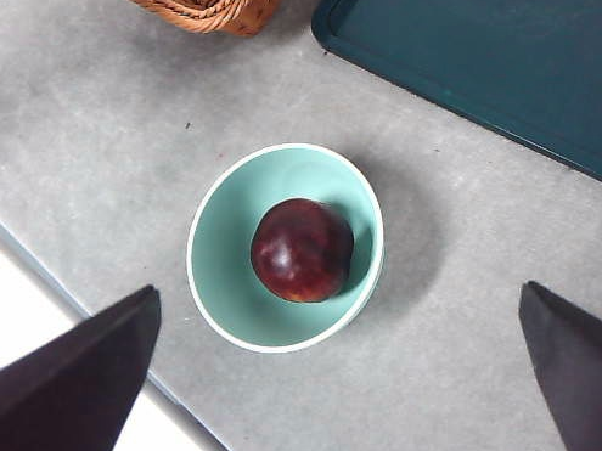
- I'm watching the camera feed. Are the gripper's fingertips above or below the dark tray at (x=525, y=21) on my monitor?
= below
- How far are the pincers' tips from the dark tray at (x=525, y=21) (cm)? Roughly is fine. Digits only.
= 30
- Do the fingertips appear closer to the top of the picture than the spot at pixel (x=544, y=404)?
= yes
